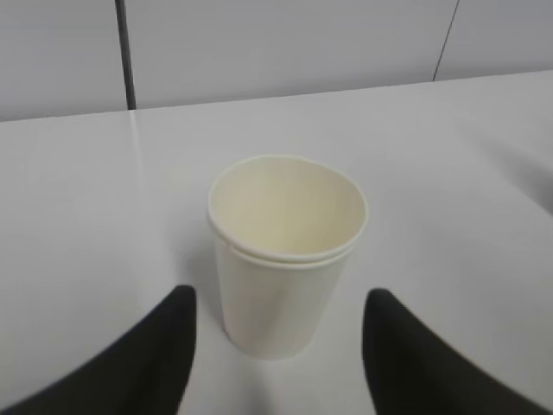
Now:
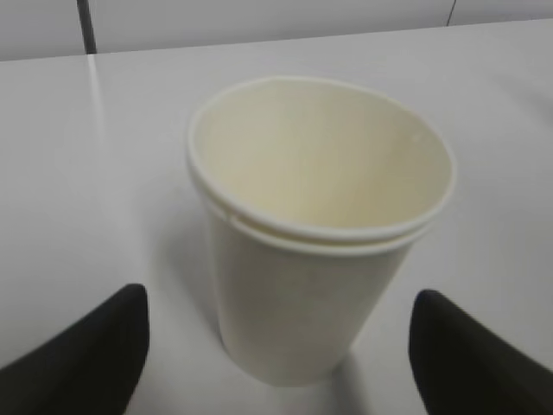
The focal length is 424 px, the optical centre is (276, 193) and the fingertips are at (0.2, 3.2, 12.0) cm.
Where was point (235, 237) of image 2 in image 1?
[233, 257]
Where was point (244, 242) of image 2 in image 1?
[238, 261]
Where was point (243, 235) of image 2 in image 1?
[237, 257]
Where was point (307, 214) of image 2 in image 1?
[286, 242]
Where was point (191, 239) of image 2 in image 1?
[205, 256]
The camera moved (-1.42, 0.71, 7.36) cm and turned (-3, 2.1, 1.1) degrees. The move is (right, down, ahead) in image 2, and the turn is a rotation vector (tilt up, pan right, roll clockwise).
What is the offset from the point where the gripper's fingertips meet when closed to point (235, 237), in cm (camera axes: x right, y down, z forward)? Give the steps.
Same point in image 1: (233, 257)
Lens distortion: small
With the camera's turn undone = (233, 257) rotated by (3, -2.1, -1.1) degrees = (219, 236)
Shift in x = 219 - 235 = -16 px
Pixels from centre = 219 - 276 = -57 px
Depth = (focal length * move right - pixels from centre * move ahead) / shift = (424 * (-1.42) - (-57) * 7.36) / (-16) = (-602.08 - (-419.52)) / (-16) = -182.56 / (-16) = 11.4 cm
Right of the camera = (x - centre x) * depth / focal length = (235 - 276) * 11.4 / 424 = -1.1 cm
Down from the camera = (y - centre y) * depth / focal length = (237 - 193) * 11.4 / 424 = 1.2 cm
From the fingertips = (right, down, depth) - fingertips = (-1.1, 1.2, 11.4) - (0.2, 3.2, 12.0) = (-1.3, -2.0, -0.6) cm
Between the fingers? no
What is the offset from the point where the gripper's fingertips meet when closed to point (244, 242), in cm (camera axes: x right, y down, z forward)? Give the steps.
Same point in image 1: (238, 261)
Lens distortion: small
With the camera's turn undone = (238, 261) rotated by (3, -2.1, -1.1) degrees = (224, 239)
Shift in x = 224 - 244 = -20 px
Pixels from centre = 224 - 276 = -52 px
Depth = (focal length * move right - pixels from centre * move ahead) / shift = (424 * (-1.42) - (-52) * 7.36) / (-20) = (-602.08 - (-382.72)) / (-20) = -219.36 / (-20) = 11.0 cm
Right of the camera = (x - centre x) * depth / focal length = (244 - 276) * 11.0 / 424 = -0.8 cm
Down from the camera = (y - centre y) * depth / focal length = (242 - 193) * 11.0 / 424 = 1.3 cm
From the fingertips = (right, down, depth) - fingertips = (-0.8, 1.3, 11.0) - (0.2, 3.2, 12.0) = (-1.0, -1.9, -1.0) cm
Between the fingers? no
